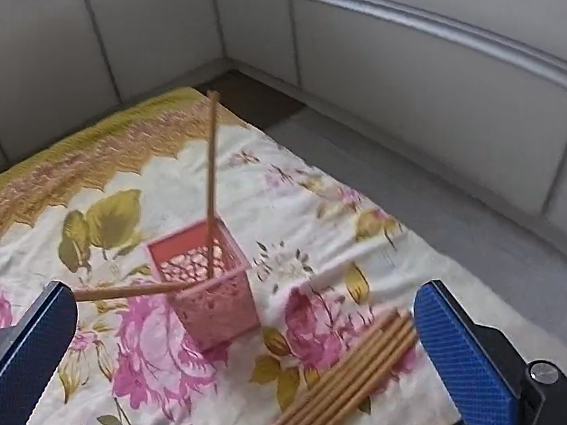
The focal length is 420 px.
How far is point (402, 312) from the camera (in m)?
0.38
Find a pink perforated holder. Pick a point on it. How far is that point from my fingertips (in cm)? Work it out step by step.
Where the fingertips would meet: pixel (248, 281), depth ≈ 13.1 cm
Pink perforated holder: pixel (215, 310), depth ≈ 35.2 cm
Ahead = object depth − fingertip depth = 35.2 − 13.1 = 22.1 cm
Right of the fingertips ≈ -2.9 cm
Down from the fingertips ≈ 8.7 cm
Total distance = √(ahead² + right² + down²) = √(22.1² + (-2.9)² + 8.7²) = 23.9 cm
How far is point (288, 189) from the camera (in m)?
0.54
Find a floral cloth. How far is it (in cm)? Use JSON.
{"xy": [133, 423], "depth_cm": 32.7}
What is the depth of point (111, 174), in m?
0.62
